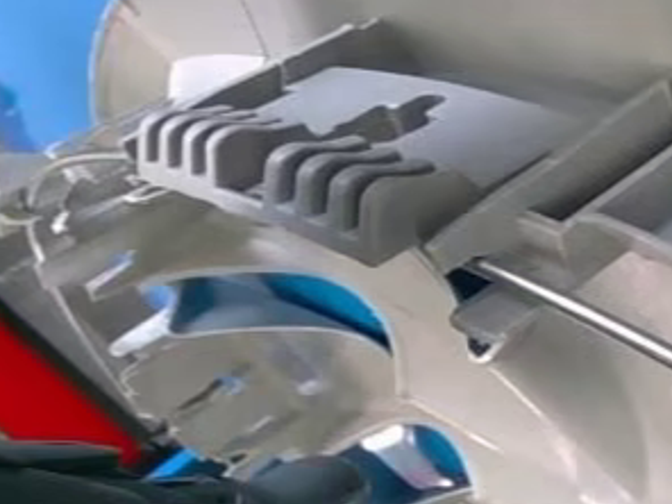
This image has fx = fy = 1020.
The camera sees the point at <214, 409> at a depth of 0.328 m.
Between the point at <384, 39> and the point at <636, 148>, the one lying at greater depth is the point at <384, 39>.
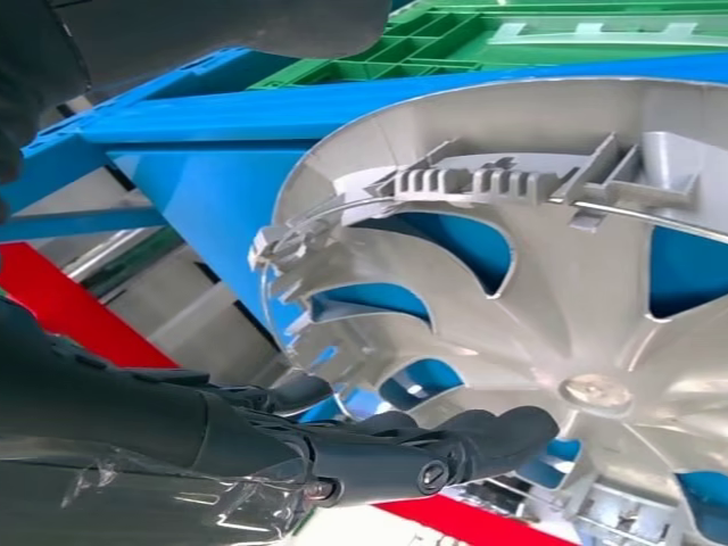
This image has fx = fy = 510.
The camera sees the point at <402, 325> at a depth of 0.317 m.
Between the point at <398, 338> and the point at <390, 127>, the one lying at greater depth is the point at <398, 338>.
